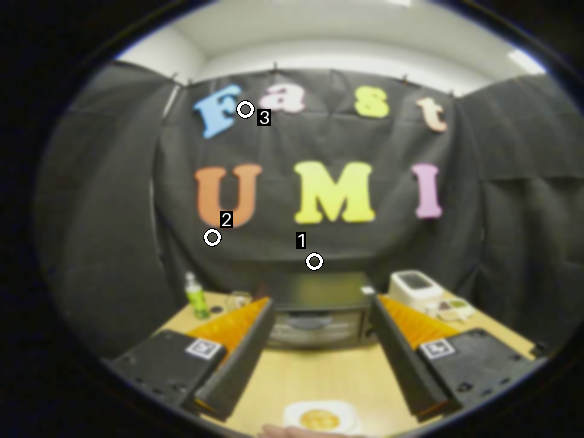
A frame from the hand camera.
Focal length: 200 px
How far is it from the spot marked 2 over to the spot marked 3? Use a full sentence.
Measured point to point, the spot marked 2 and the spot marked 3 are 0.749 m apart.
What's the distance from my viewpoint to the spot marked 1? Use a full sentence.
The image puts the spot marked 1 at a depth of 0.799 m.
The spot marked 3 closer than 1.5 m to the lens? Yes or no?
yes
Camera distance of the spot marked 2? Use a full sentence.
The z-distance from the camera to the spot marked 2 is 0.841 m.
